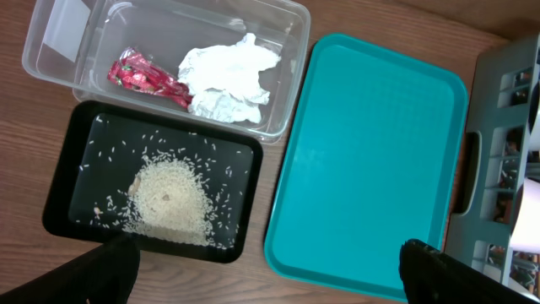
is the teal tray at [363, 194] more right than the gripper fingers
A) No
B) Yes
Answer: B
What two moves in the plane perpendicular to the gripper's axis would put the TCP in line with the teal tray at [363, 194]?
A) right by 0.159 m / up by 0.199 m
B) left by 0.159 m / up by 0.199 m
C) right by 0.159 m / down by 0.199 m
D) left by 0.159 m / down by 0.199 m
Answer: C
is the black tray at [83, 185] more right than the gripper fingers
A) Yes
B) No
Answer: B
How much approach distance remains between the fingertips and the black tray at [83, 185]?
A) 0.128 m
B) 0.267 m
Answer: B
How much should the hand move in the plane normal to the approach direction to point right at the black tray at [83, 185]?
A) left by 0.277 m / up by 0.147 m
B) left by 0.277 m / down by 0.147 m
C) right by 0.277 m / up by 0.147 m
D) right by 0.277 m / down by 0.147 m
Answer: B
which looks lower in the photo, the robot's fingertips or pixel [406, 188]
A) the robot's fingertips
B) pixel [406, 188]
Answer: A
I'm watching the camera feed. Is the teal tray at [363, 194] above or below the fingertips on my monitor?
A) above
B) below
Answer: A
